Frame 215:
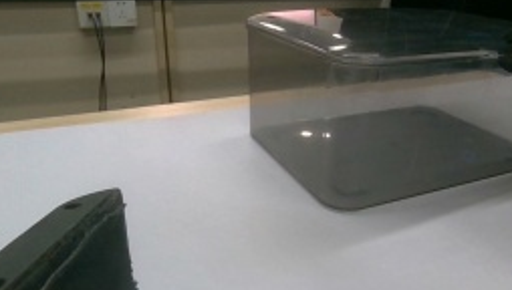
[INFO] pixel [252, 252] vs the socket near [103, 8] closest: pixel [252, 252]
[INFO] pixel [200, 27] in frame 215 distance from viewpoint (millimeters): 1564
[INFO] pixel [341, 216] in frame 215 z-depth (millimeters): 287
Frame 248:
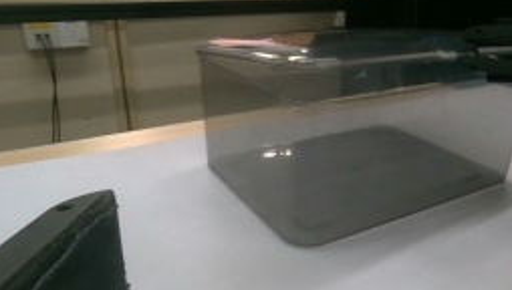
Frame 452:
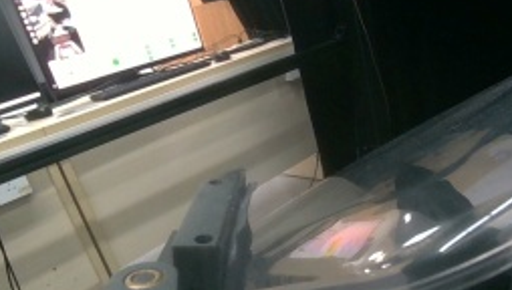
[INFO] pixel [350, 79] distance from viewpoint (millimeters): 1423
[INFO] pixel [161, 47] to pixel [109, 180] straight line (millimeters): 610
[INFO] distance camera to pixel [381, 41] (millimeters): 1383
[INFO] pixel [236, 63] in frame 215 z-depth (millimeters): 1671
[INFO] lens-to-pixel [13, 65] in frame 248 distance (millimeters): 1328
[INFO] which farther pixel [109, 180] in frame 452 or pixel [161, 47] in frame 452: pixel [161, 47] in frame 452
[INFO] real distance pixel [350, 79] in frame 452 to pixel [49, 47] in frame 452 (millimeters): 998
